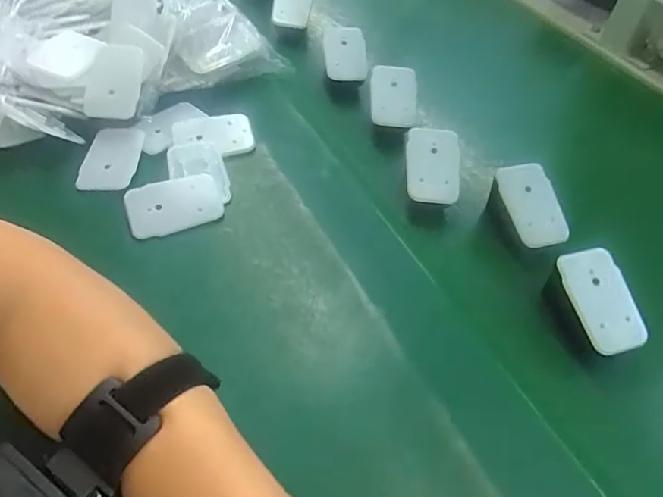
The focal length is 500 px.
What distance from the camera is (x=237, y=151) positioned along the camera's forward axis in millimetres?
428

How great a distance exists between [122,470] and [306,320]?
143 mm

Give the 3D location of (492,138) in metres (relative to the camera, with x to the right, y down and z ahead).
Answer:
(0.295, -0.202, 0.898)

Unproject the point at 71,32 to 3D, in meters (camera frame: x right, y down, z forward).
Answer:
(-0.230, -0.192, 0.441)

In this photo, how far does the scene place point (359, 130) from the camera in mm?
462

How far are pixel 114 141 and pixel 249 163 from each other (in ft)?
0.372

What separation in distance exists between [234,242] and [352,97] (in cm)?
20.2

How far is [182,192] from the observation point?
1.262ft

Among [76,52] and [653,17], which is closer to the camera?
[76,52]

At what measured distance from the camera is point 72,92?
417 mm

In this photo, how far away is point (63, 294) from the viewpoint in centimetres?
24.9

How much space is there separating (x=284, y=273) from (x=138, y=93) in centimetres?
20.5

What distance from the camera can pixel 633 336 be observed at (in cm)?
31.5

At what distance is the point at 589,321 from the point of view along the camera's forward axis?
0.320m

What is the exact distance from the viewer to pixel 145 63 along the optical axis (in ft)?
1.391

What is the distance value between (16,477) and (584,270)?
0.341 m

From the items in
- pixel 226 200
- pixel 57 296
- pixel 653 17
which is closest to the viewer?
pixel 57 296

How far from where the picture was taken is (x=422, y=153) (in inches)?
15.86

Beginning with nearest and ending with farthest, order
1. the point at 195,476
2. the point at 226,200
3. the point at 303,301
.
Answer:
the point at 195,476 → the point at 303,301 → the point at 226,200

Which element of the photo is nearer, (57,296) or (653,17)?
(57,296)

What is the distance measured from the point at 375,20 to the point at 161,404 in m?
0.703

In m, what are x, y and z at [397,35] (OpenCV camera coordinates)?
(0.106, -0.345, 0.792)

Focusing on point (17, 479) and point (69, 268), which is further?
point (69, 268)
